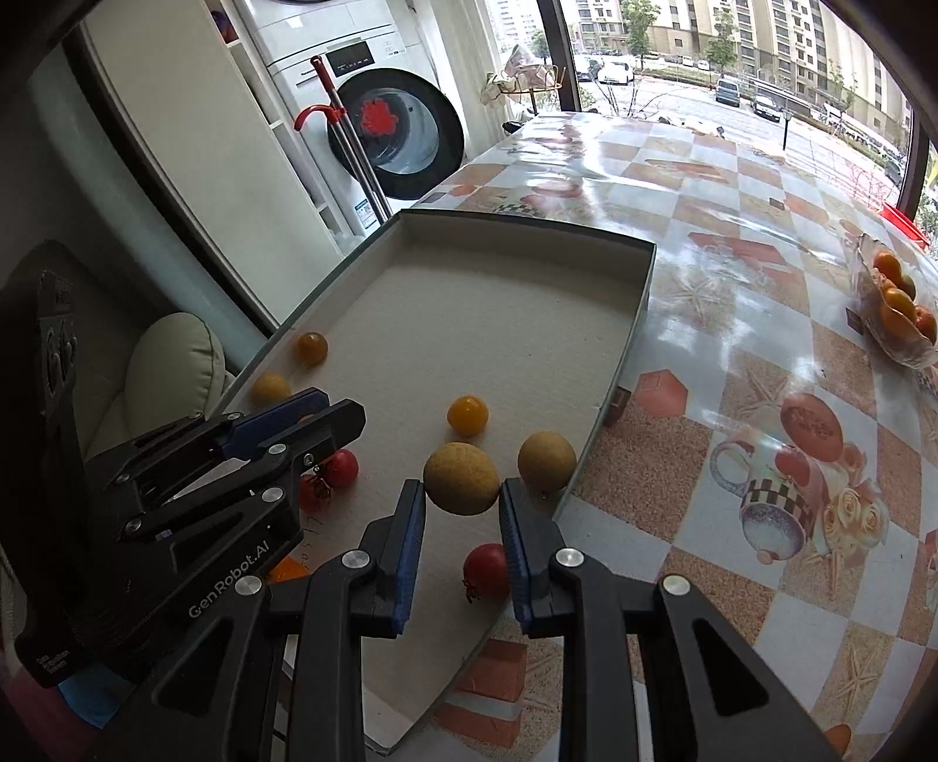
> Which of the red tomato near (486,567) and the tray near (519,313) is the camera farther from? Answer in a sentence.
Of the red tomato near (486,567) and the tray near (519,313), the more distant from the viewpoint is the tray.
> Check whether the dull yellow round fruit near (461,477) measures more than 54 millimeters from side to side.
No
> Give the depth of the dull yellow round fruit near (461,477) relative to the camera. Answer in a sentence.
Looking through the camera, the dull yellow round fruit near (461,477) is about 114 millimeters away.
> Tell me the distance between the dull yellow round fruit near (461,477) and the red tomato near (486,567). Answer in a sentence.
Measured in 3D, the distance from the dull yellow round fruit near (461,477) to the red tomato near (486,567) is 43 millimeters.
